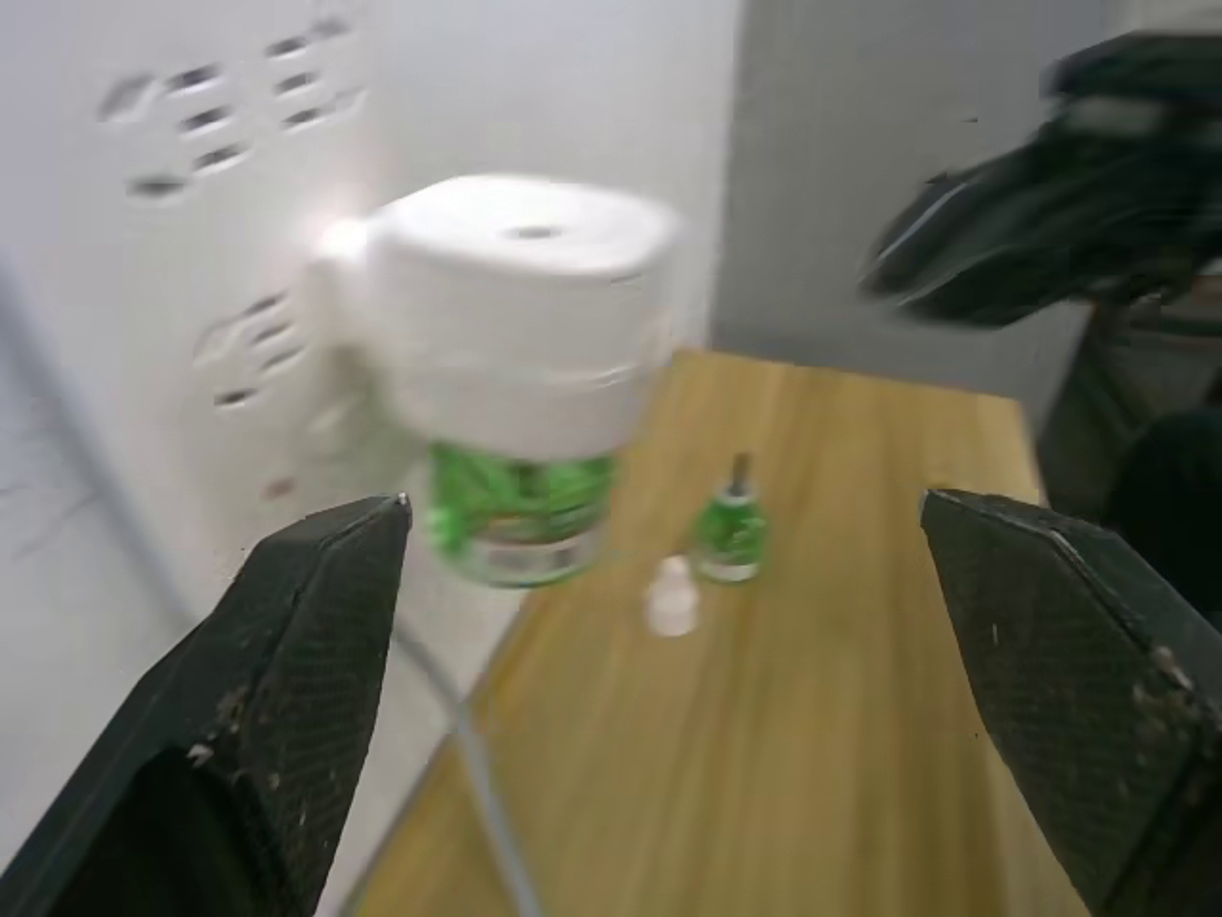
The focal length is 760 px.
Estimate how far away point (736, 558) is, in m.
0.412
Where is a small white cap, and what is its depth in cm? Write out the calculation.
Pixel: (667, 598)
Endpoints: (672, 556), (672, 637)
Size in pixels = 637 - 556 = 81 px
Actual size: about 4.2 cm
Depth = focal length * actual size / size in pixels = 760 * 4.2 / 81 = 39.4 cm
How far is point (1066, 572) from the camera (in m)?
0.073
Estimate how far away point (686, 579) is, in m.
0.381
